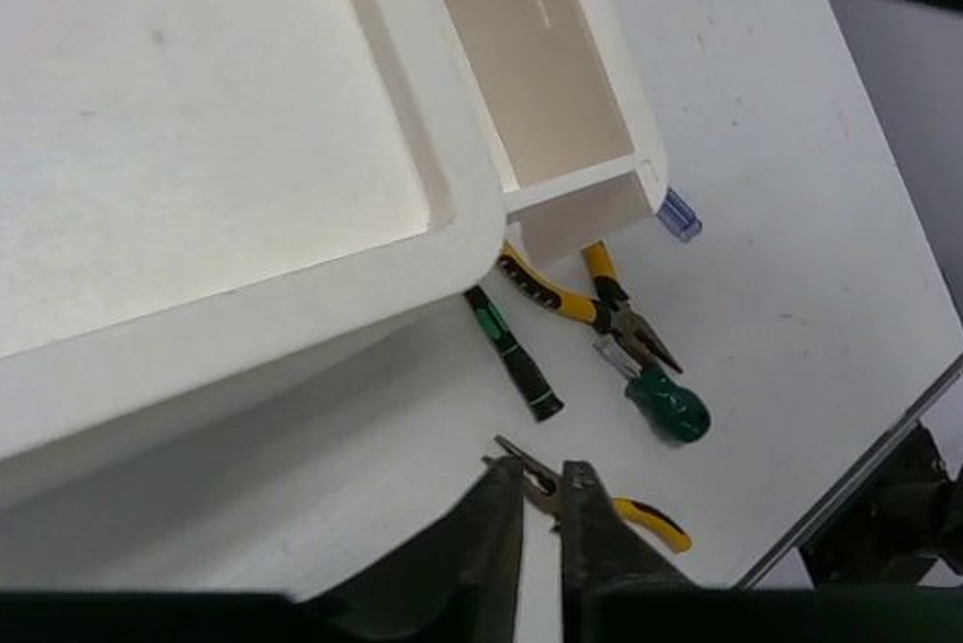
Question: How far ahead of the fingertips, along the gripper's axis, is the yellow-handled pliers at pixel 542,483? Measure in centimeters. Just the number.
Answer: 16.3

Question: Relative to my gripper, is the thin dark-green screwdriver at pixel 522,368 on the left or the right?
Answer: left

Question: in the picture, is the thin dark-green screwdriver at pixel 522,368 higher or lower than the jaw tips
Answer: higher

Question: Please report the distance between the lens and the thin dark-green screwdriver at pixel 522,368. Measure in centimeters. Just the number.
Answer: 44.9

